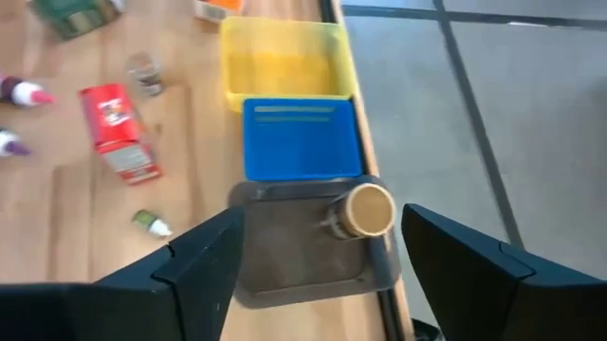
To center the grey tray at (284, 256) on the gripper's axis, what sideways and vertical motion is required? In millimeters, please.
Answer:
left: 34; down: 203
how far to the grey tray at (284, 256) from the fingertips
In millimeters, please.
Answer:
327
